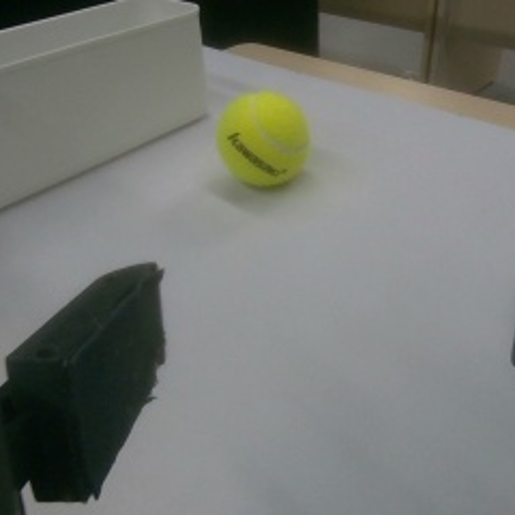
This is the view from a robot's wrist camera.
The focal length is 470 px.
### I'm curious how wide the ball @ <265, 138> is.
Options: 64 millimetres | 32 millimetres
64 millimetres

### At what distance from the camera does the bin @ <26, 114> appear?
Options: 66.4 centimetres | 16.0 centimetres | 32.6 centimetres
32.6 centimetres

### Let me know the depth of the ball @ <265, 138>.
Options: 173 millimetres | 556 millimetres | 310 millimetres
310 millimetres

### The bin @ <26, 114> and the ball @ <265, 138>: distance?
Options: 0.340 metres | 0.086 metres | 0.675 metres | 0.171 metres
0.171 metres

